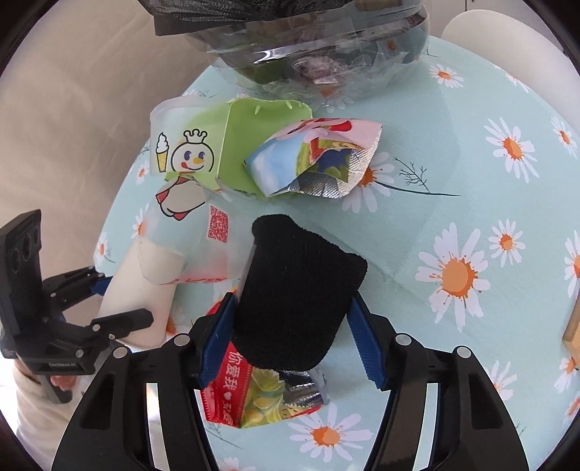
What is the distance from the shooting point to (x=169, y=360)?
0.06 meters

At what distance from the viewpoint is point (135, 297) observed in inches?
5.44

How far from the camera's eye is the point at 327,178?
14.4 centimetres

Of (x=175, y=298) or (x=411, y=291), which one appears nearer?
(x=411, y=291)

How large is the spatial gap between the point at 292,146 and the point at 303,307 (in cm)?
8.6

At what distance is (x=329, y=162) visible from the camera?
129 millimetres

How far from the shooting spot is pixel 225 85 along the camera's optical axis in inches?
9.72

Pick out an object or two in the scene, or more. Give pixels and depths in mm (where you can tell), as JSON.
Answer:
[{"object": "black fuzzy cup sleeve", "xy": [297, 286], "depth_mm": 100}, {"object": "white chair", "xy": [507, 47]}, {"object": "colourful foil wrapper", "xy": [315, 159], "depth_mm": 103}, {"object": "daisy-print tablecloth", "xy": [471, 217], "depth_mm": 119}, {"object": "black bag", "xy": [253, 11]}]

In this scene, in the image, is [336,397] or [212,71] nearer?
[336,397]

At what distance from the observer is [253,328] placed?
0.10 m

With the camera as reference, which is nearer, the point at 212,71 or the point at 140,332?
the point at 140,332

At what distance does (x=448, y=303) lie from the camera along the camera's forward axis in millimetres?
116

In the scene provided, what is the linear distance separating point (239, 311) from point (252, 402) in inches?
3.23

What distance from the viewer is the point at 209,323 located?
88mm

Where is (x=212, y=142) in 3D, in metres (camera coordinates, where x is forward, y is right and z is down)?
(0.146, -0.057, -0.072)

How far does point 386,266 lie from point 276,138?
116 mm

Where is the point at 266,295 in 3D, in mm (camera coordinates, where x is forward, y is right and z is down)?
(101, -10, 25)

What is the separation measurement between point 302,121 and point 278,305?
0.14 m
